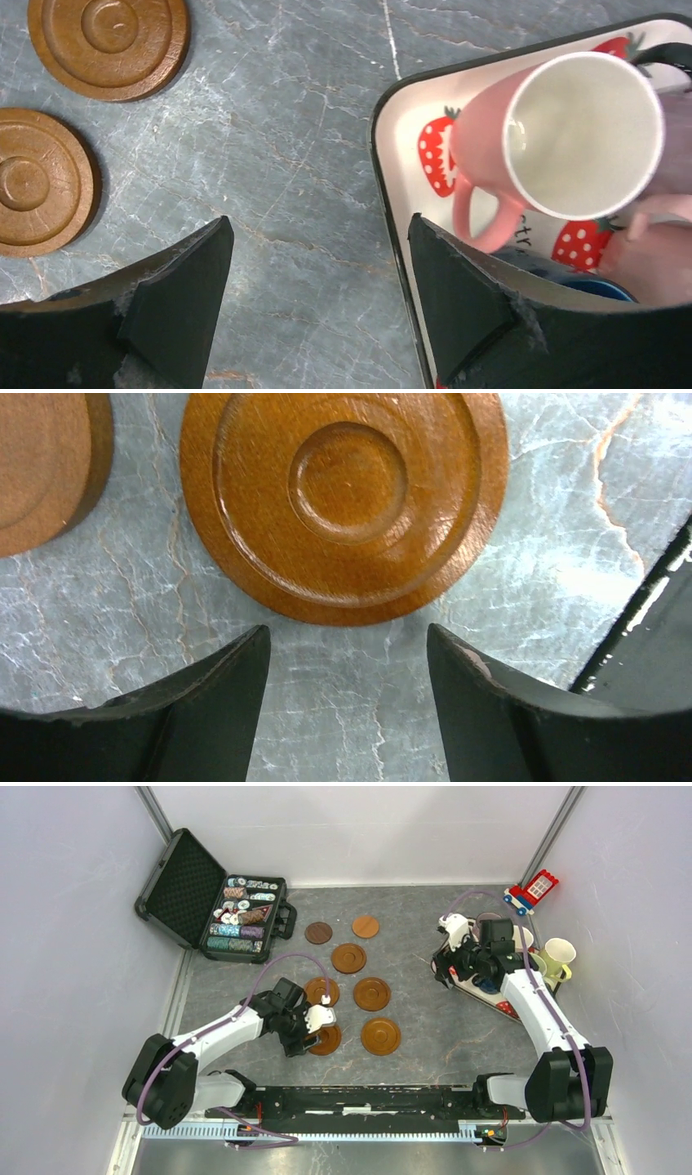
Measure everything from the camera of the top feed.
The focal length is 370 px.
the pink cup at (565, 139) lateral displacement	16 cm right.
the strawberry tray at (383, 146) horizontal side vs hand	Right.
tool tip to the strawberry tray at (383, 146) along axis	11 cm.
